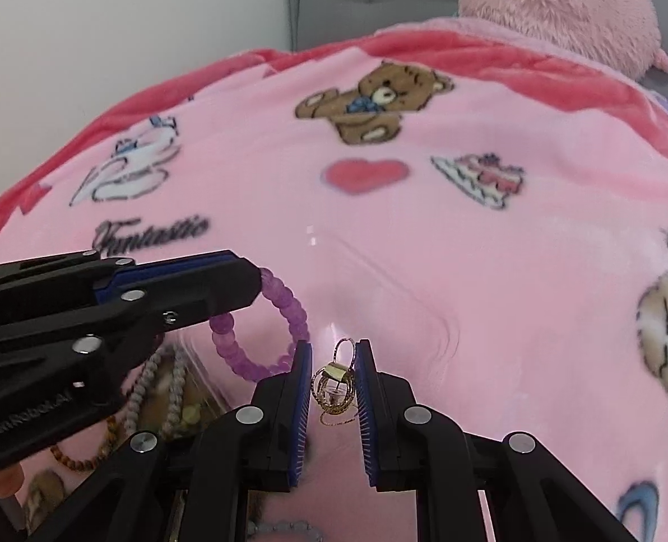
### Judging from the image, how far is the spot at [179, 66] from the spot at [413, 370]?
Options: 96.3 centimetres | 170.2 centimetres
96.3 centimetres

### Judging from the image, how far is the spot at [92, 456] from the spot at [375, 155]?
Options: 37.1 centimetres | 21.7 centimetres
37.1 centimetres

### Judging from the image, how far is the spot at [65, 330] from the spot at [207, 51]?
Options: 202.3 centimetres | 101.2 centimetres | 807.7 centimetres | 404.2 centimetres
101.2 centimetres

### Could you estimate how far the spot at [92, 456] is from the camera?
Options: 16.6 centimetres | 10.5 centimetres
16.6 centimetres

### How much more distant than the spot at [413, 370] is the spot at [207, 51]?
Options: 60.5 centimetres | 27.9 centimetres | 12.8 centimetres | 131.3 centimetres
60.5 centimetres

